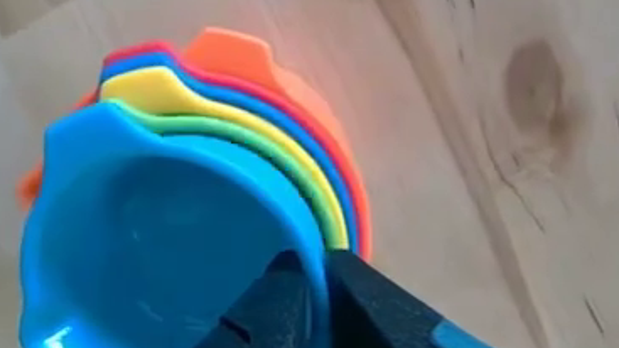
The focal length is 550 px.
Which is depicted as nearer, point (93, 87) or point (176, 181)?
point (176, 181)

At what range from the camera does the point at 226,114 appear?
114mm

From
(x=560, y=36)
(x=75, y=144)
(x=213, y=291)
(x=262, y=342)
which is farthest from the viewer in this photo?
(x=560, y=36)

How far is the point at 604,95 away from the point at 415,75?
0.06 m

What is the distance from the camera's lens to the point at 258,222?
11.9 centimetres

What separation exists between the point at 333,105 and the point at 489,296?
0.09 m

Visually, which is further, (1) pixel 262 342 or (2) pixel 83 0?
(2) pixel 83 0

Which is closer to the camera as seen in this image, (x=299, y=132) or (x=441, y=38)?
(x=299, y=132)

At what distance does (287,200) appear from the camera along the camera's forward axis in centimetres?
10.6

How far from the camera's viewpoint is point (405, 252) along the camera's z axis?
19.3 cm

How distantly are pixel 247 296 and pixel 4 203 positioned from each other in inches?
6.09

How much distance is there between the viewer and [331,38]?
17.1cm

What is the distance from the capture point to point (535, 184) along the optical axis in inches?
7.21

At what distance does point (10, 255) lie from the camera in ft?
0.66

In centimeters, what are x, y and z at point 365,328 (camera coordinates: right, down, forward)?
(0.8, 2.2, 7.8)

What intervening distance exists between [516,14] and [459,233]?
0.237 feet

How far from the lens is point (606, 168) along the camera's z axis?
180 mm

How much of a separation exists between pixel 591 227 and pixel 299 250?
0.13 m

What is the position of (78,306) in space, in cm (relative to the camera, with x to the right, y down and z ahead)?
(-5.0, 2.9, 11.4)

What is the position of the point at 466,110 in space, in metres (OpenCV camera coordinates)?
(0.049, -0.020, 0.176)

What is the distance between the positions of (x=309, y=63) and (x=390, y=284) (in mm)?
101

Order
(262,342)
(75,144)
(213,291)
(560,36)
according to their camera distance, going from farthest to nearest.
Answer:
(560,36) > (213,291) > (75,144) > (262,342)

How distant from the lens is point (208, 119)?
11.3 cm
